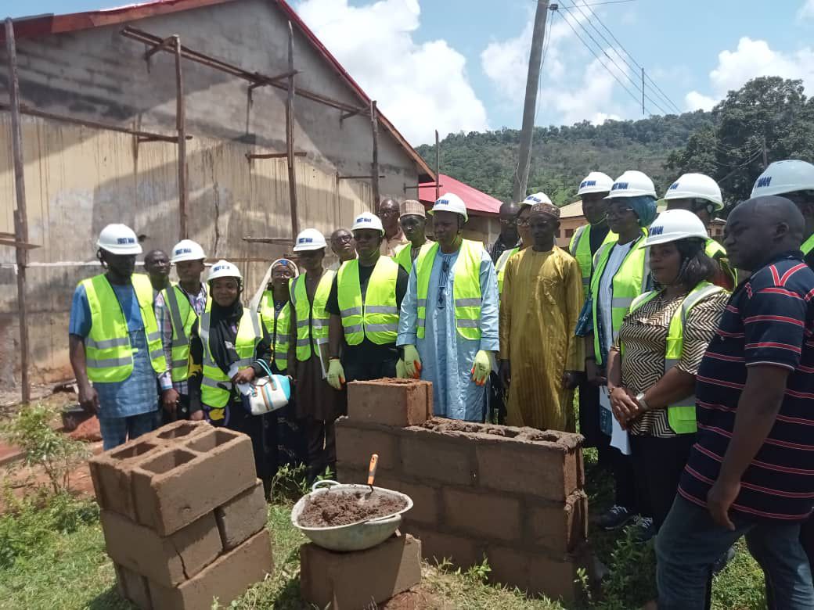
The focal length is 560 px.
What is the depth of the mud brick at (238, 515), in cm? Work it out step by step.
Opposite edges: (259, 480), (225, 551)
Actual size ≈ 42.0 cm
Apparent size = sqrt((259 - 225)^2 + (551 - 480)^2) = 79 px
Distance from the camera = focal length * actual size / apparent size = 560 * 42.0 / 79 = 297.7 cm
